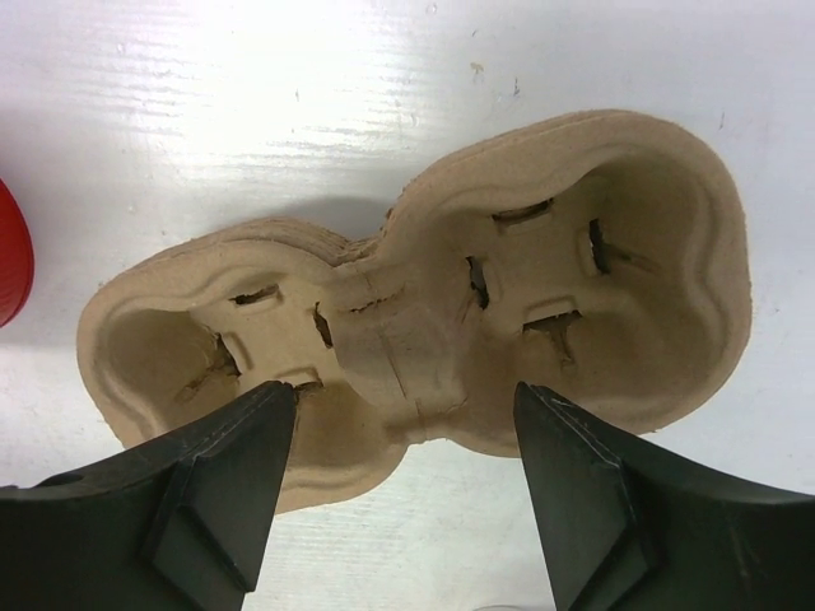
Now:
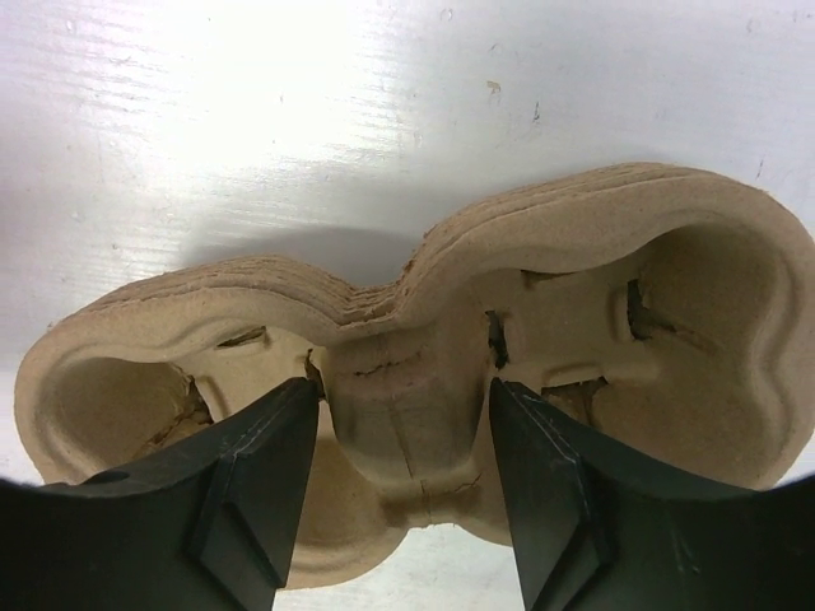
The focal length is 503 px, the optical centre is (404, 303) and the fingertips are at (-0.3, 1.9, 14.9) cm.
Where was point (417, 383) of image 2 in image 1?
[400, 312]
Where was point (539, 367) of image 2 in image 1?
[518, 305]
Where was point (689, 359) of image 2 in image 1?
[643, 283]
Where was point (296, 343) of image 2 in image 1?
[304, 297]
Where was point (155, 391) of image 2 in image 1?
[189, 345]
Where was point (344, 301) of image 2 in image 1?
[339, 249]
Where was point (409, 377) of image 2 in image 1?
[395, 308]
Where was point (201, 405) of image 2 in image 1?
[229, 359]
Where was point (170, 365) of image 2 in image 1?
[199, 323]
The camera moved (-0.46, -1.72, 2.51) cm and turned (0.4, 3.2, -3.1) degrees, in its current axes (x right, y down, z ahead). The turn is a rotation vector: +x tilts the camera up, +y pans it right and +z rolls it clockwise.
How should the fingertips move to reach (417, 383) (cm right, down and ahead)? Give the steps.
Match in image 1: (400, 312)
Lens distortion: small
Corrected for the turn = (400, 312) rotated by (-0.4, -3.2, 3.1) degrees = (371, 315)
Shift in y = 315 - 383 = -68 px
Pixels from centre = 315 - 303 = 12 px
Depth = (focal length * move down - pixels from centre * move ahead) / shift = (503 * (-1.72) - 12 * 2.51) / (-68) = (-865.16 - 30.12) / (-68) = -895.28 / (-68) = 13.2 cm
Right of the camera = (x - centre x) * depth / focal length = (417 - 404) * 13.2 / 503 = 0.3 cm
Down from the camera = (y - centre y) * depth / focal length = (383 - 303) * 13.2 / 503 = 2.1 cm
Offset = (right, down, depth) - fingertips = (0.3, 2.1, 13.2) - (-0.3, 1.9, 14.9) = (0.6, 0.2, -1.7) cm
Between the fingers? maybe
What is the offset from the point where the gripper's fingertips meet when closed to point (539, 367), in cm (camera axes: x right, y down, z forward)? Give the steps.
Match in image 1: (518, 305)
Lens distortion: small
Corrected for the turn = (518, 305) rotated by (-0.4, -3.2, 3.1) degrees = (488, 314)
Shift in y = 314 - 367 = -53 px
Pixels from centre = 314 - 303 = 11 px
Depth = (focal length * move down - pixels from centre * move ahead) / shift = (503 * (-1.72) - 11 * 2.51) / (-53) = (-865.16 - 27.61) / (-53) = -892.77 / (-53) = 16.8 cm
Right of the camera = (x - centre x) * depth / focal length = (539 - 404) * 16.8 / 503 = 4.5 cm
Down from the camera = (y - centre y) * depth / focal length = (367 - 303) * 16.8 / 503 = 2.1 cm
Offset = (right, down, depth) - fingertips = (4.5, 2.1, 16.8) - (-0.3, 1.9, 14.9) = (4.8, 0.2, 1.9) cm
Between the fingers? maybe
